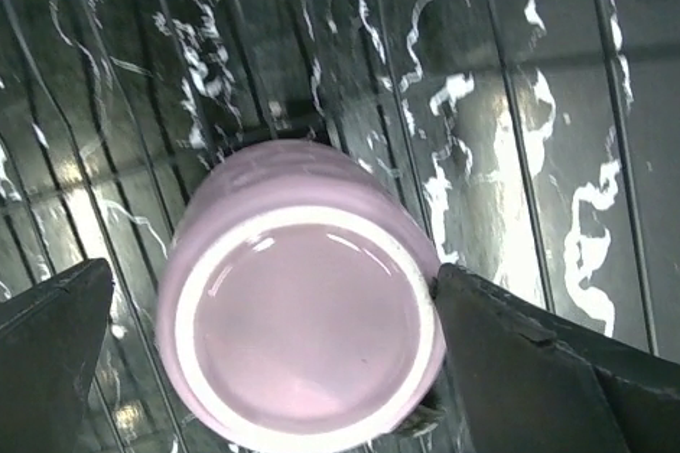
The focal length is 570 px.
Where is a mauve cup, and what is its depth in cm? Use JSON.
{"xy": [301, 338], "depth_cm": 15.2}
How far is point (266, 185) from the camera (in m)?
0.15
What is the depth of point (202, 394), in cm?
15.5
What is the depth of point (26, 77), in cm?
23.7
